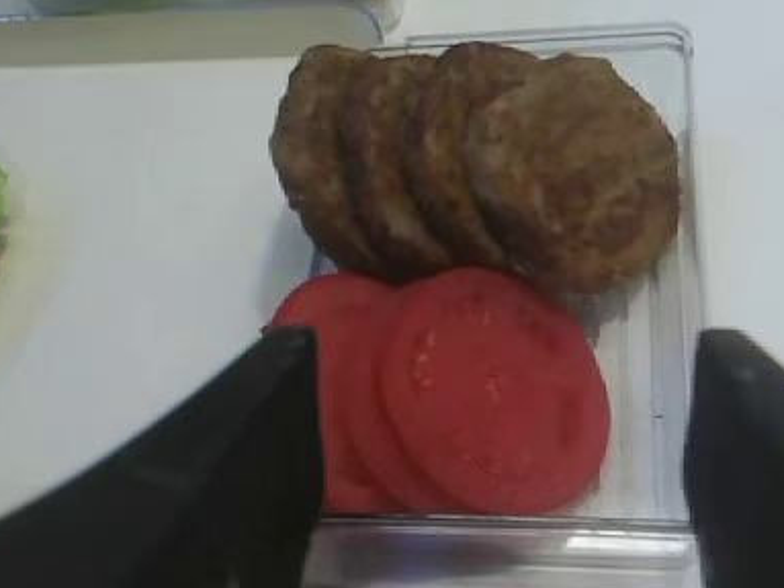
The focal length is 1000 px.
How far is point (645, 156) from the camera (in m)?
0.38
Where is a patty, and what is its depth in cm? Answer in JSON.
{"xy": [572, 156], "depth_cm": 36.1}
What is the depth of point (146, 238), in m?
0.42
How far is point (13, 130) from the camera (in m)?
0.47
